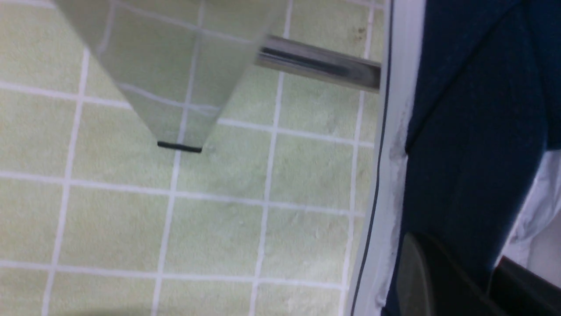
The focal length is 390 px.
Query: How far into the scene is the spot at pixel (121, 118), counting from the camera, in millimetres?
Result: 194mm
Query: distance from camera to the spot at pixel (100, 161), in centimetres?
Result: 19.1cm
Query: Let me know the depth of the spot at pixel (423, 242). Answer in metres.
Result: 0.106m
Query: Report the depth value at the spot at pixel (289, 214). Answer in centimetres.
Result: 21.2cm
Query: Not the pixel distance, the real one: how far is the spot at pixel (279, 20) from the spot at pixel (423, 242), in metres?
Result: 0.153m
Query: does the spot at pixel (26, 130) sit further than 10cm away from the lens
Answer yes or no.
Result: Yes
